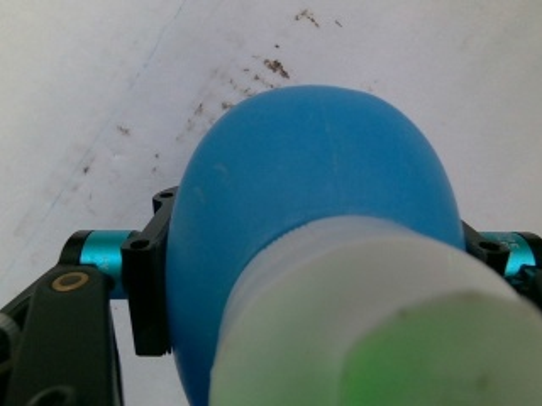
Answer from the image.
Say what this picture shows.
A blue, rounded object with a whitish and green top is held between two black gripper parts above a pale, dirt-flecked surface.
Where along the depth axis is the blue bottle at pixel (304, 210), counting from the camera (millimetres)? A rough figure will do.
85 mm
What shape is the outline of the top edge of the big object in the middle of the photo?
Its top edge is rounded, like a broad curved dome.
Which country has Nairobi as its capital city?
Kenya
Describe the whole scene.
A smooth blue object, with a blurry whitish and green part nearest the camera, fills much of the view. Black gripper parts with shiny teal pieces sit on its left and right. Behind it is a pale surface with scattered brown specks and smudges.
